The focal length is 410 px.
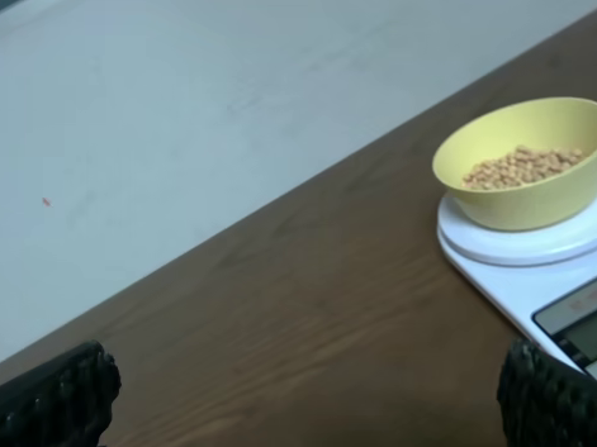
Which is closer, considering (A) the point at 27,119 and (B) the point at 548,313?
(B) the point at 548,313

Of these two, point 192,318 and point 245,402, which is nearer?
point 245,402

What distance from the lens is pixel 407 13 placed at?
588 mm

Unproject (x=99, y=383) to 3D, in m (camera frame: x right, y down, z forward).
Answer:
(-0.046, 0.037, 0.095)

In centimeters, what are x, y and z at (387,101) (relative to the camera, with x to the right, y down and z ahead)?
(13.7, -18.8, 63.1)

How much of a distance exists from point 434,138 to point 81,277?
0.551 meters

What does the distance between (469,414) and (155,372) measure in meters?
0.307

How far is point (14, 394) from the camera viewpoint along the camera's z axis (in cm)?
6.9

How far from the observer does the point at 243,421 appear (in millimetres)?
316

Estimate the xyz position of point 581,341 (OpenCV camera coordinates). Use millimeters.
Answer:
(159, 66, 224)

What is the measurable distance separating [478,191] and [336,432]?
7.31 inches

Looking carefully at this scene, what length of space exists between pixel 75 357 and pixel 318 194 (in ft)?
1.658

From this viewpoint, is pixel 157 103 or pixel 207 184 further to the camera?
pixel 207 184

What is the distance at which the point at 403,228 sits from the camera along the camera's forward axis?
42.0 cm

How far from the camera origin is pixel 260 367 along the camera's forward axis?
1.162 ft

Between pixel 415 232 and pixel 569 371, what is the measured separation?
336 millimetres

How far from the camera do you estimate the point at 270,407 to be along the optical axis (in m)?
0.315

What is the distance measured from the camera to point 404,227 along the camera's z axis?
0.421 m

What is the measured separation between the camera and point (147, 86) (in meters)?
0.546

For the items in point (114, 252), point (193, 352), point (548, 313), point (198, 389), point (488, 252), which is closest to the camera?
point (548, 313)

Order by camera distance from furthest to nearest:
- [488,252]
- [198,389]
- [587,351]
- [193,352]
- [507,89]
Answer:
[507,89] → [193,352] → [198,389] → [488,252] → [587,351]

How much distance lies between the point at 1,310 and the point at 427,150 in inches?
25.64

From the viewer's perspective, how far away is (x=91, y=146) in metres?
0.557
